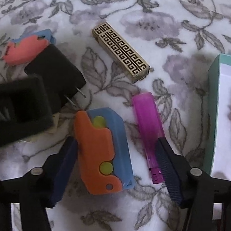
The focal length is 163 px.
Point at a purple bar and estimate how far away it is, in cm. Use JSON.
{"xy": [147, 122], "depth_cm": 13.8}
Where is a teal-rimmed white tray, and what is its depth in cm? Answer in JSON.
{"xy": [214, 95], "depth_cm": 12.3}
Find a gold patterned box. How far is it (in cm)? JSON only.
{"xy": [121, 52], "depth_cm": 16.0}
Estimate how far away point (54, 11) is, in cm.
22.3
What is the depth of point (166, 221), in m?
0.110
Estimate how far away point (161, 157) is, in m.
0.097
